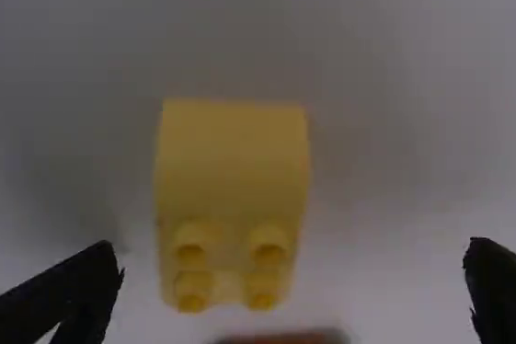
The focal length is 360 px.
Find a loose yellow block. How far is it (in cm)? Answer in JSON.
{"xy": [231, 182], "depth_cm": 7.0}
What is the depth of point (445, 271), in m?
0.130
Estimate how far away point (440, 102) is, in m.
0.091
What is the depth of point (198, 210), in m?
0.072
